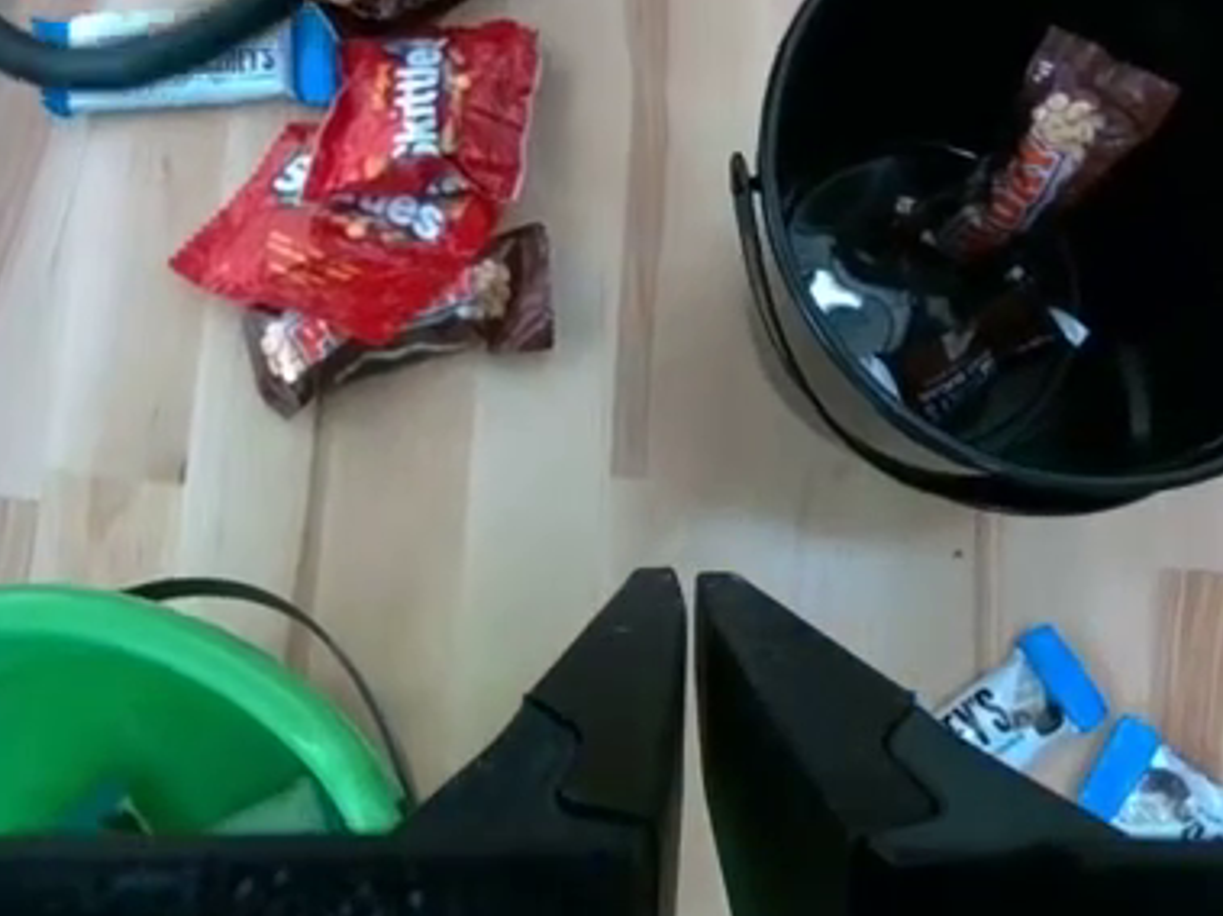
> To get the red pack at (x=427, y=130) out of the picture by the longest sideways route, do I slide it right or left? Answer in JSON.
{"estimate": "right"}
> Would cropping away the right half of this picture keep the red pack in view? Answer in JSON.
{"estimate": "yes"}
